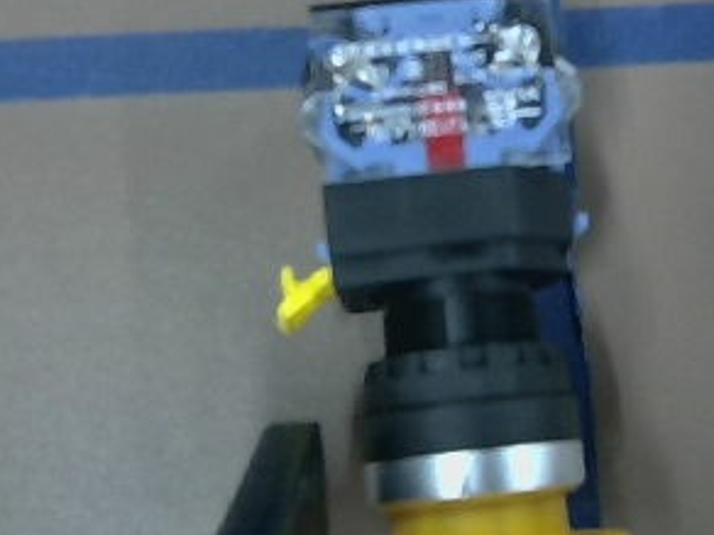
Distance of the spot at pixel [676, 191] from the lens? A rough figure will do.
=> 178 millimetres
distance camera the spot at pixel [18, 216]
A rough figure will do.
=> 185 millimetres
What's the depth of the spot at pixel [18, 494] in this frame? A rough figure will do.
=> 181 millimetres
How far is the spot at pixel [50, 98] from me, looking through this camera? A rough figure will do.
=> 187 millimetres
